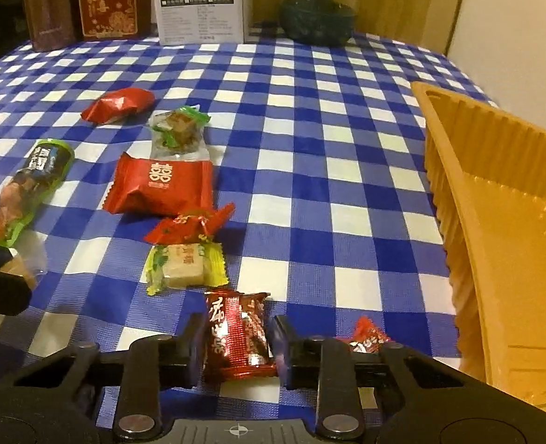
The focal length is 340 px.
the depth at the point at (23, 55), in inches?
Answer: 18 inches.
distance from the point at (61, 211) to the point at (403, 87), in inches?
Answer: 16 inches.
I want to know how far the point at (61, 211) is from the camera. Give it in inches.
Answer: 9 inches.
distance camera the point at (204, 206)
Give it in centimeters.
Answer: 22 centimeters.
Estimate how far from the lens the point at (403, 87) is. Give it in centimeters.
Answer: 42 centimeters.
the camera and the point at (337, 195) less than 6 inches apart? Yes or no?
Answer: No.
